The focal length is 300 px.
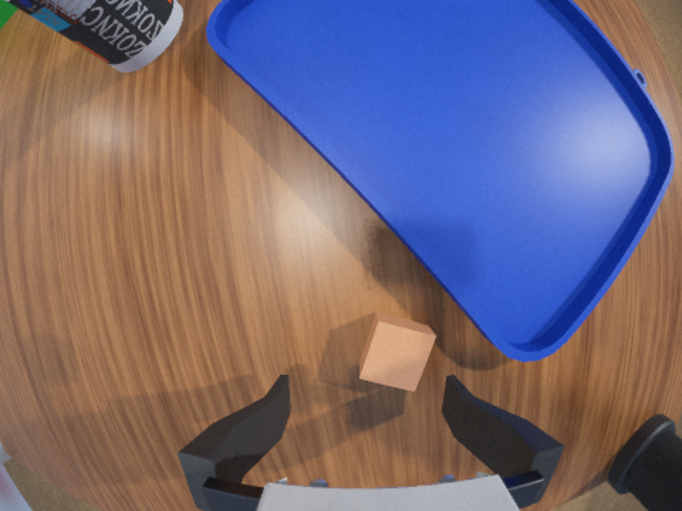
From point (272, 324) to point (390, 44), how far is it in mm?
171

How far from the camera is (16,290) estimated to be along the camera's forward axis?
17.5 centimetres

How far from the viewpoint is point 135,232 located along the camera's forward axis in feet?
0.528

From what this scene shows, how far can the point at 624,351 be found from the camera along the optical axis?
14.7 centimetres

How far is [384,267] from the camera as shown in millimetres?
153

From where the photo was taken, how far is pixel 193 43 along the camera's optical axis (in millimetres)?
151

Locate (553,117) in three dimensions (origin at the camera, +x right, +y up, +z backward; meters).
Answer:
(0.128, 0.084, -0.138)

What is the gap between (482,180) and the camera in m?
0.144

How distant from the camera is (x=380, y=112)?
0.145 m

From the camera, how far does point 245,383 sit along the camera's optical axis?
6.40 inches

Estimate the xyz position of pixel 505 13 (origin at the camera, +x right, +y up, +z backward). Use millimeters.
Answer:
(108, 161, -135)

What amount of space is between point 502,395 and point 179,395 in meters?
0.206

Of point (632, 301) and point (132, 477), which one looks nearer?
point (632, 301)

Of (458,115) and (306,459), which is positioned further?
(306,459)

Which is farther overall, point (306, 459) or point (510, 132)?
point (306, 459)

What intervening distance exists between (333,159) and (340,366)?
108 mm

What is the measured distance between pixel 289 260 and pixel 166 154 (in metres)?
0.102
